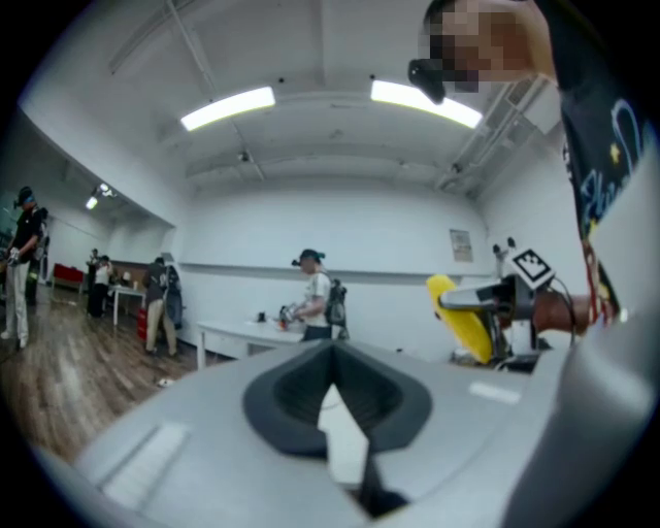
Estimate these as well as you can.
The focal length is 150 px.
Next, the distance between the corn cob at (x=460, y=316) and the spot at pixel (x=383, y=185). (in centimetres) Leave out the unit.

273.7

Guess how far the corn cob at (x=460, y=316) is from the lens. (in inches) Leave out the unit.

7.9

